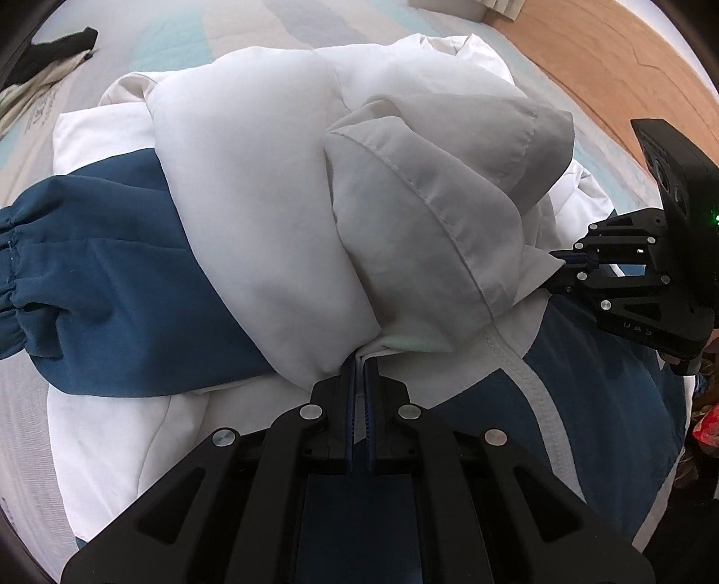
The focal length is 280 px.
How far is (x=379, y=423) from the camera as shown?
0.070 m

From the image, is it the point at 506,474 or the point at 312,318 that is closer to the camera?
the point at 506,474

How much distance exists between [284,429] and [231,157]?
3.55 inches

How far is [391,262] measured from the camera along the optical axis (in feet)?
0.302

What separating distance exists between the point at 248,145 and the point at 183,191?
0.097ft

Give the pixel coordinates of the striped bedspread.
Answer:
(188,35)

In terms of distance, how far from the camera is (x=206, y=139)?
3.22 inches

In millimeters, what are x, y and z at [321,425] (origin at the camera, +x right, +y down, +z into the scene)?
(-9, 34, 67)

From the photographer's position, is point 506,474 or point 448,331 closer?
point 506,474

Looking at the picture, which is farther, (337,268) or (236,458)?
(337,268)

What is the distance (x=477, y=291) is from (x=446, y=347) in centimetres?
2.7

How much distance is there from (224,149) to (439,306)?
0.098 m

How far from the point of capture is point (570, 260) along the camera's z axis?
14.5 cm

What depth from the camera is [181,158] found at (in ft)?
0.266

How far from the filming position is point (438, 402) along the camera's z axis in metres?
0.111

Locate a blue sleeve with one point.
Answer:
(90, 269)

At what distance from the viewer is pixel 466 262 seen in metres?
0.088

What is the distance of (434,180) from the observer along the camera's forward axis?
0.078 m

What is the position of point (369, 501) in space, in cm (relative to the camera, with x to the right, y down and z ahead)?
(0.5, 7.9, 8.5)
